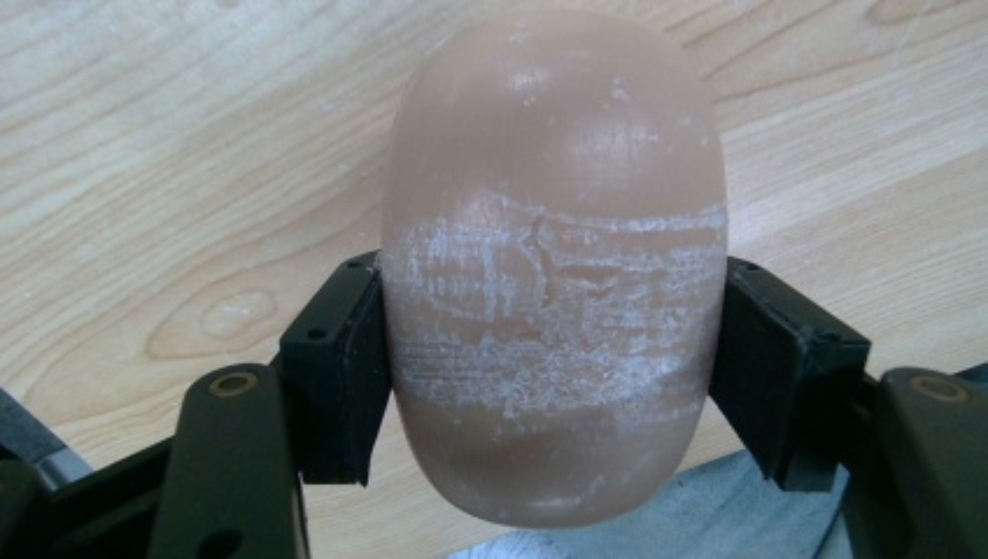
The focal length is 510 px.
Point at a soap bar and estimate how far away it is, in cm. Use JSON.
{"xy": [553, 241], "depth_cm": 7.2}
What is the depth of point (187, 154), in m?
0.127
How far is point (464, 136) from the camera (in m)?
0.072
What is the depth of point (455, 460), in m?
0.084
